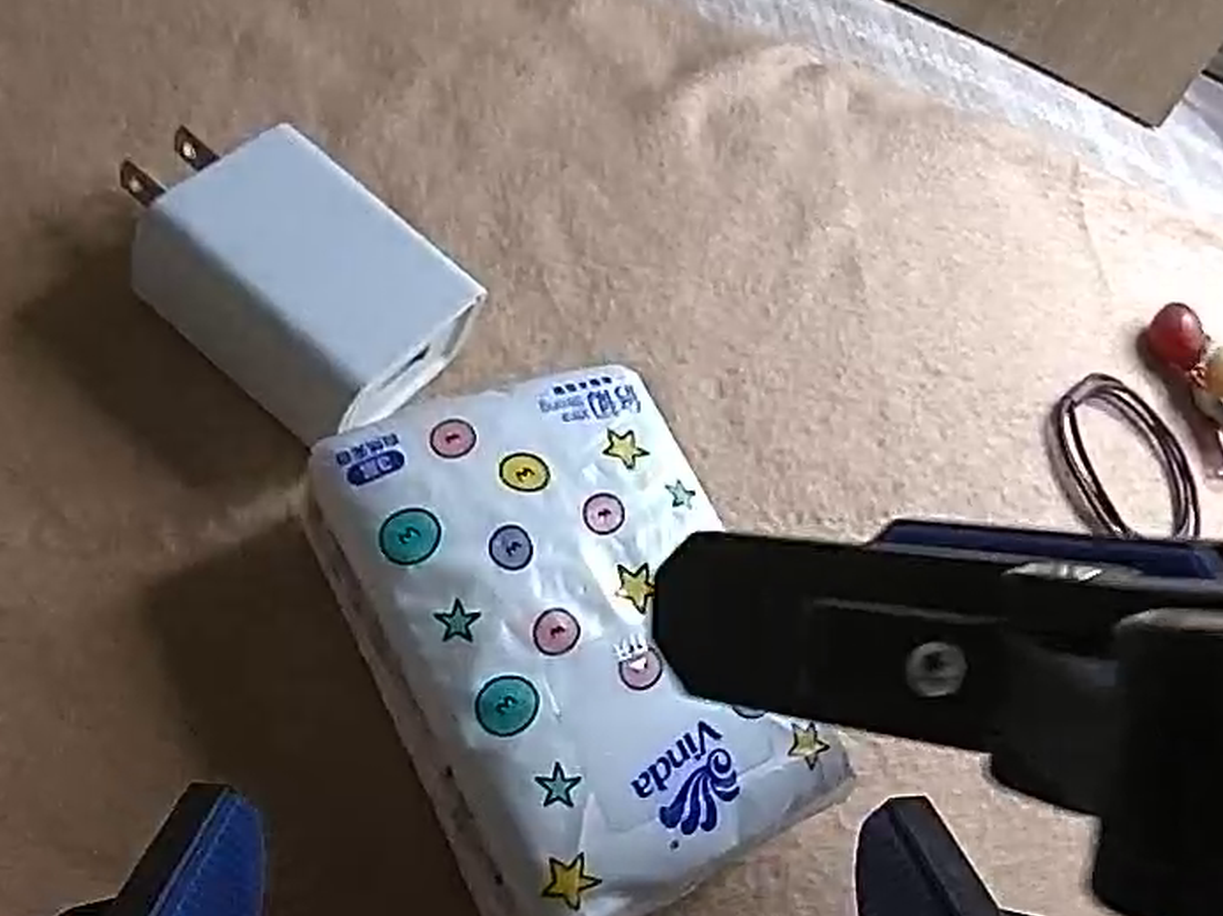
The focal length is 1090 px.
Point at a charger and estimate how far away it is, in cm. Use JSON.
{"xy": [276, 263], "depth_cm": 17.0}
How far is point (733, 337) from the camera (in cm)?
23.0
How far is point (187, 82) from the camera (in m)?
0.21
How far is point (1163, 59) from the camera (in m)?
0.36
